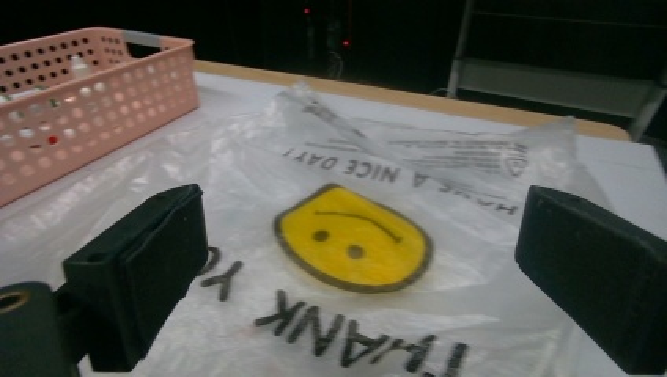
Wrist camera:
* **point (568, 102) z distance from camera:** 1453 mm
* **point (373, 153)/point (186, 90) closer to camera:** point (373, 153)
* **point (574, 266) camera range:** 74 mm
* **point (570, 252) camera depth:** 75 mm
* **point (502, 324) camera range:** 192 mm
